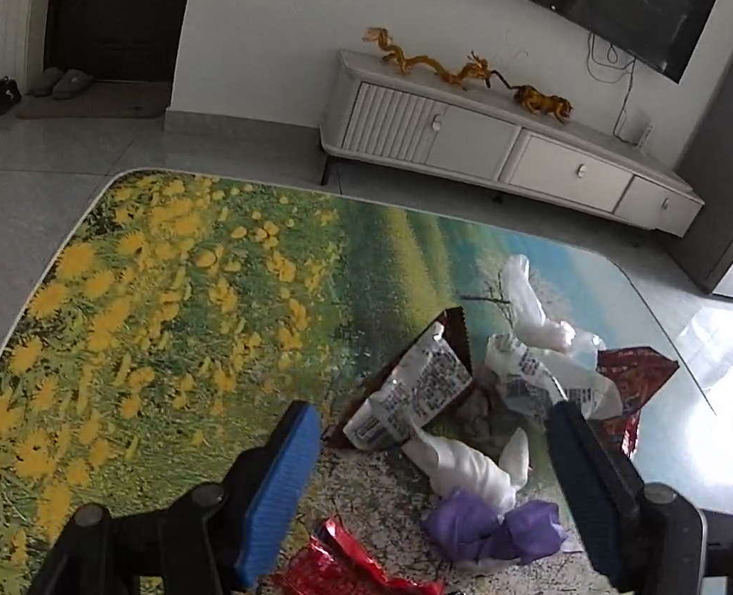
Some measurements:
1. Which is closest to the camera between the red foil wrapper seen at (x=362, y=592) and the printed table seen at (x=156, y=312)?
It looks like the red foil wrapper is nearer.
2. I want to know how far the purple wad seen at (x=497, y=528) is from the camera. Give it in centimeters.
About 17.7 cm from the camera.
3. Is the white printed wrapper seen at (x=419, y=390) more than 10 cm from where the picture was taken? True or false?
true
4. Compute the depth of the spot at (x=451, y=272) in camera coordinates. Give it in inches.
14.8 in.
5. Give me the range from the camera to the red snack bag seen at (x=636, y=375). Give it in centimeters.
Estimated at 25.0 cm.
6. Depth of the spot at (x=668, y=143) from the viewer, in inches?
Depth: 70.0 in.
